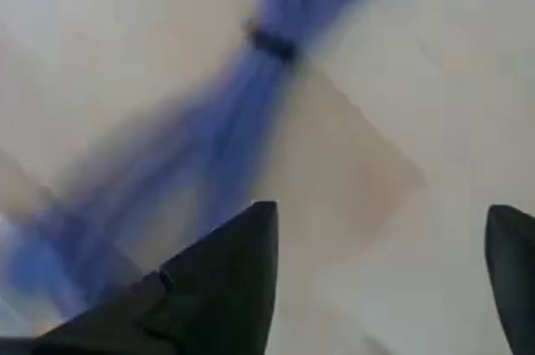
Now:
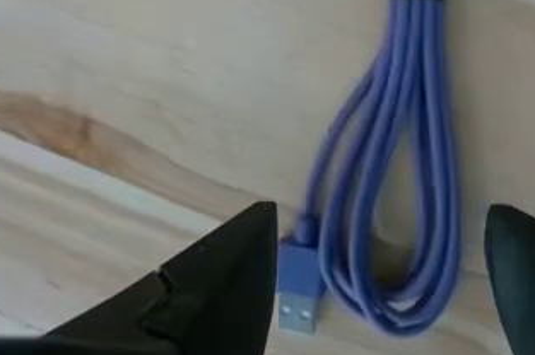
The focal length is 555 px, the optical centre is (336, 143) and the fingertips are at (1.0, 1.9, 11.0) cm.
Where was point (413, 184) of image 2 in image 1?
[186, 222]
